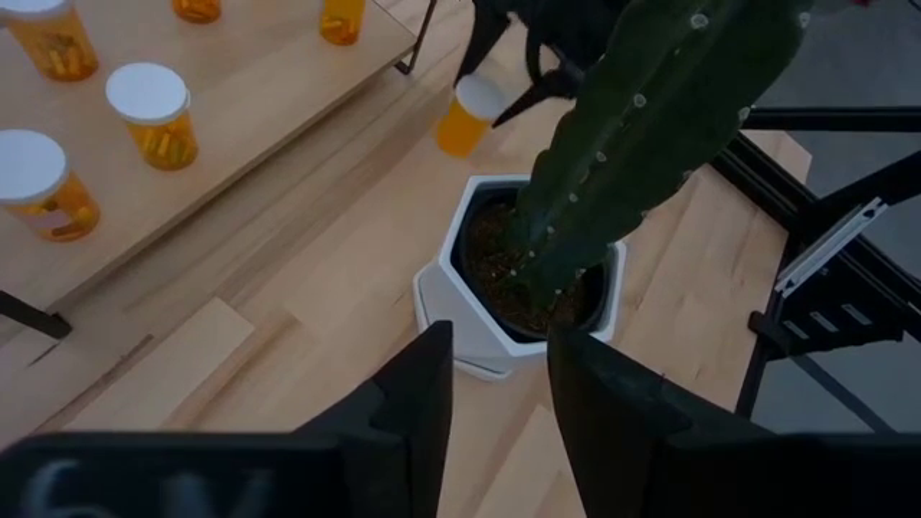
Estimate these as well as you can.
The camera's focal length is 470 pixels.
- A robot ignoring depth compares the image sizes of the white cap at x=33, y=158 and the cactus. Would it overestimate or underestimate the true size of the cactus relative to the white cap at x=33, y=158? Format: JSON
- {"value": "overestimate"}
- If I pad the canvas so the cactus ends up centred, which side needs the extra padding, right or left? Format: JSON
- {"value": "right"}
- If pixel rows were numbered from the bottom of the photo upward, which of the white cap at x=33, y=158 or the cactus would sit on a lower-numbered row? Format: JSON
- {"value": "the white cap"}
- Always grabbing the leftmost remaining item in view, which of the white cap at x=33, y=158 or the cactus gets picked second? Format: JSON
- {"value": "the cactus"}
- Pulling a blind down over this picture from the top, which disappears first: the white cap at x=33, y=158 or the cactus? Format: JSON
- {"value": "the cactus"}
- If the lens is focused on the white cap at x=33, y=158, should I tell the photographer to turn the focus farther or nearer to sharpen the cactus? Format: JSON
- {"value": "nearer"}
